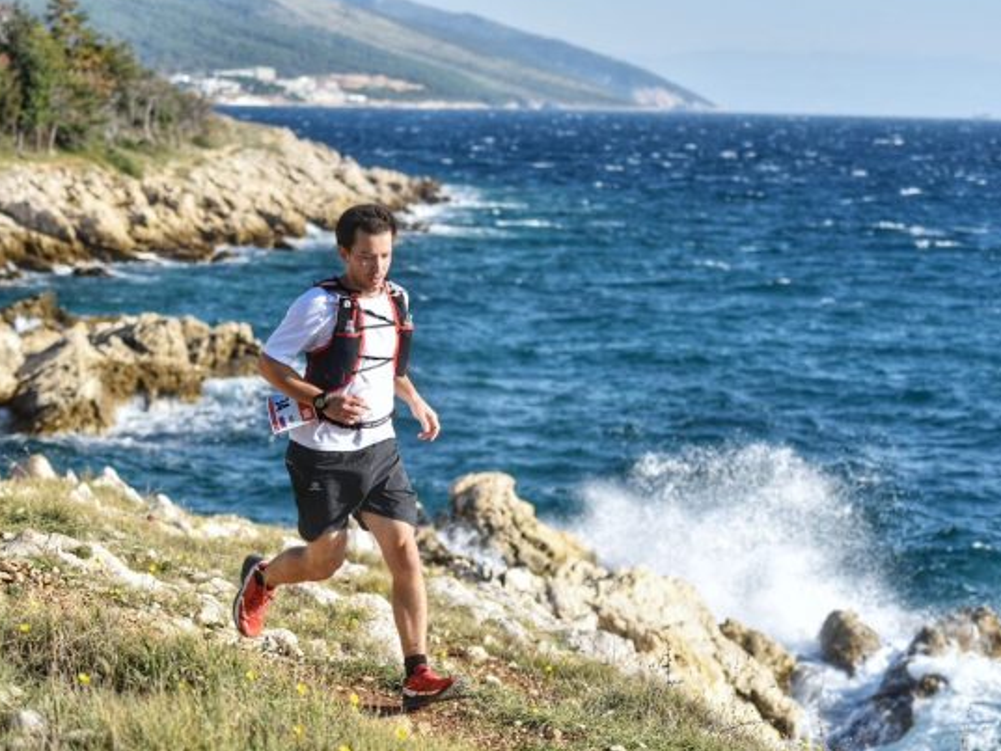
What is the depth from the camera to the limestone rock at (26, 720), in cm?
509.8
